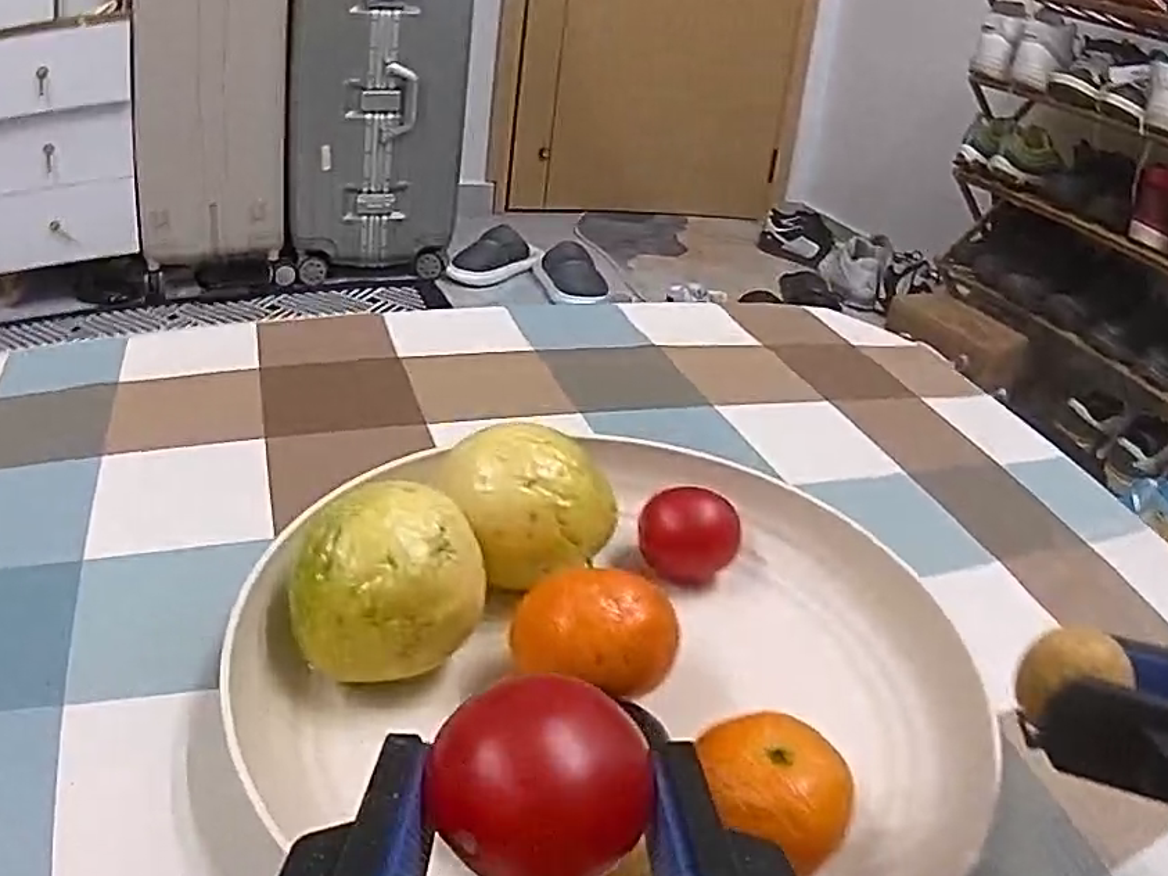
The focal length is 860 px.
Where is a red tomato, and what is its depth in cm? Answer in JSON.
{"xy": [535, 776], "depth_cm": 10.5}
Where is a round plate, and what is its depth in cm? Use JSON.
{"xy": [820, 627], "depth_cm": 25.4}
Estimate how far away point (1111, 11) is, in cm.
103.3
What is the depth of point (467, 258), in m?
1.705
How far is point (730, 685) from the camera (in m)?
0.231
